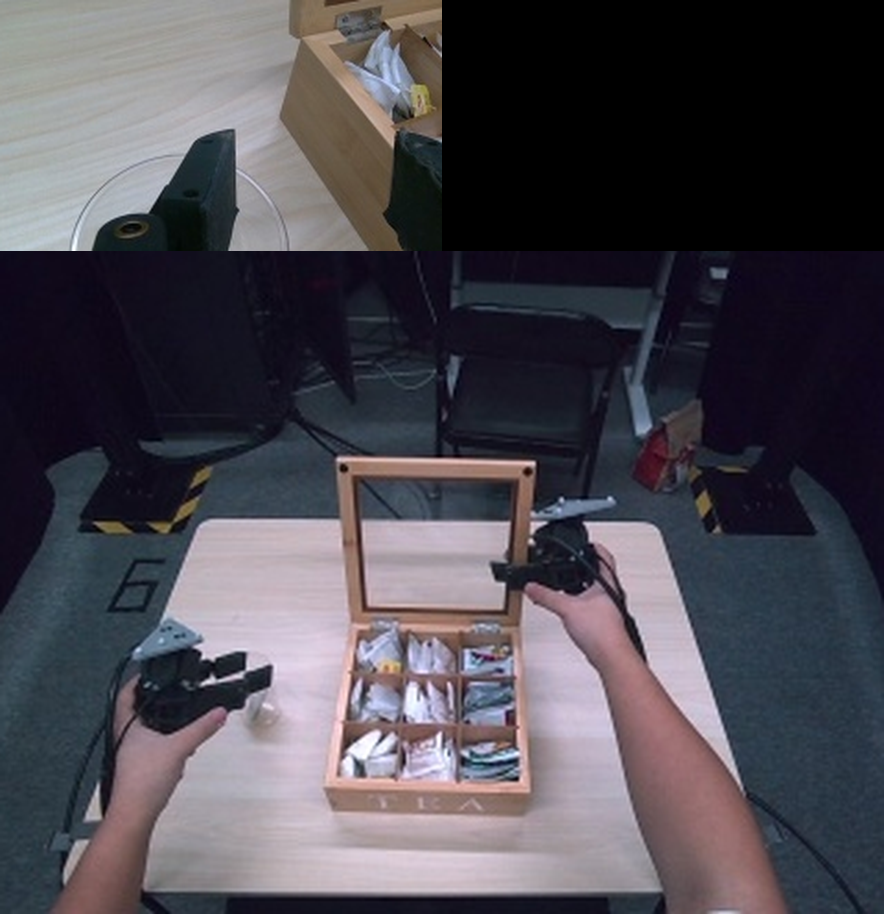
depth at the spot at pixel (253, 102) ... 30.5 cm.
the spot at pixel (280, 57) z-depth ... 34.2 cm.
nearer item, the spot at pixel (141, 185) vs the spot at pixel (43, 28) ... The spot at pixel (141, 185).
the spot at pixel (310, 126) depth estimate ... 25.8 cm.
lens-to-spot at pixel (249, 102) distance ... 30.5 cm.
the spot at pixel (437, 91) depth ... 24.1 cm.
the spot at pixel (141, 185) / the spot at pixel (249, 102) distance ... 17.3 cm.
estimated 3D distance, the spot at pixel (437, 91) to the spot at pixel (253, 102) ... 13.1 cm.
